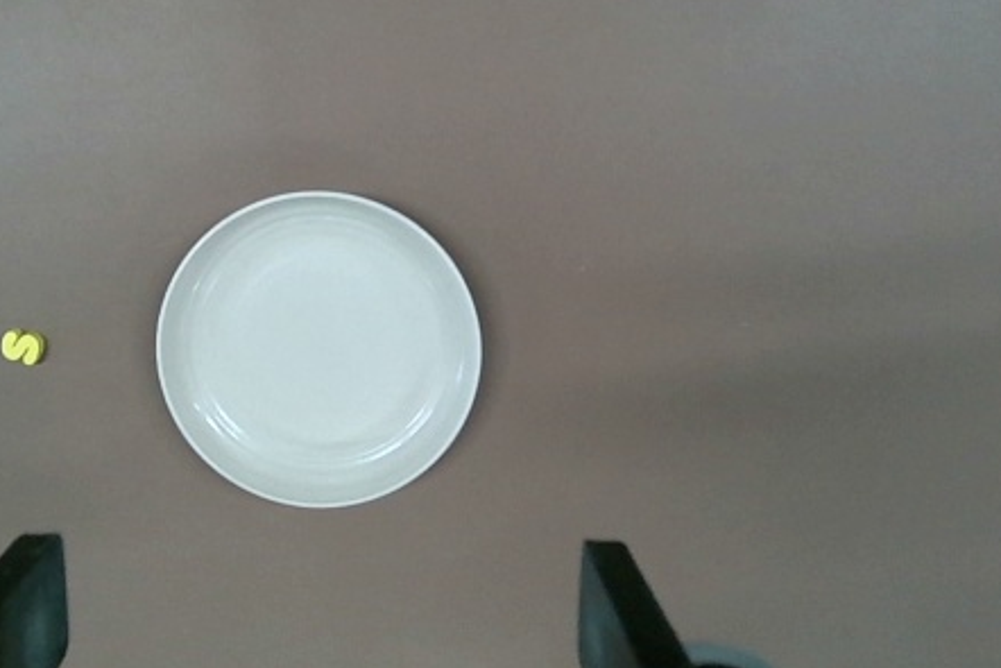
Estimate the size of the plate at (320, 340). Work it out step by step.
Real size ~ 19.9 cm
Opposite edges: (157, 349), (481, 349)
Size in pixels = 481 - 157 = 324 px
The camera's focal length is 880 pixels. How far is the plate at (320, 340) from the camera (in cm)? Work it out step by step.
Distance from the camera = focal length * real size / size in pixels = 880 * 19.9 / 324 = 54.0 cm
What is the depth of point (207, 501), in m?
0.577
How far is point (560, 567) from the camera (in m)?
0.575
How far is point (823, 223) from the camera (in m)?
0.540
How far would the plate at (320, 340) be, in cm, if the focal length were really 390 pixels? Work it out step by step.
Distance from the camera = focal length * real size / size in pixels = 390 * 19.9 / 324 = 24.0 cm
